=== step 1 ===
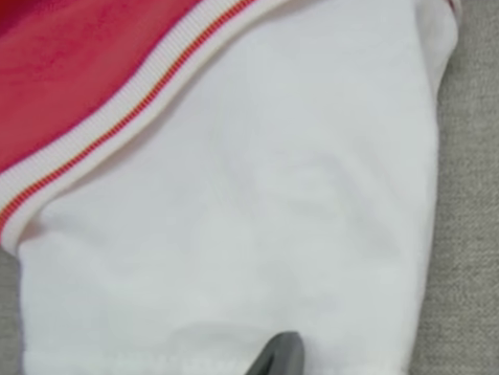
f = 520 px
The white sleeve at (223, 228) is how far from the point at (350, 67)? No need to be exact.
2 in
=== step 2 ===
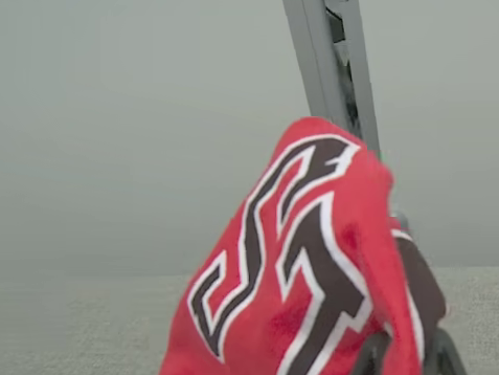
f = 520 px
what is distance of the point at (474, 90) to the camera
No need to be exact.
20 in
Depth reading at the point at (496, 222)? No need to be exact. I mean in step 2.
23 in
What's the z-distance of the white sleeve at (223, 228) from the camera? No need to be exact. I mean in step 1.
5 in
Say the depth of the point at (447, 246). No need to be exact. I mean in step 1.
4 in
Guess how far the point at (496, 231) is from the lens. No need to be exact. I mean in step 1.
4 in
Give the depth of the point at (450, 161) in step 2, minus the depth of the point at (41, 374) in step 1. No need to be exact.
17 in
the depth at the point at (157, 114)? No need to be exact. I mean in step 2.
25 in
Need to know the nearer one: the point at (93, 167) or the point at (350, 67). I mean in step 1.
the point at (350, 67)
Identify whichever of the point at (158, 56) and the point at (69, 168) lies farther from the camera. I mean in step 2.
the point at (69, 168)
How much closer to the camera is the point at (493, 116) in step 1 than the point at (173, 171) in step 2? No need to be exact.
21 in
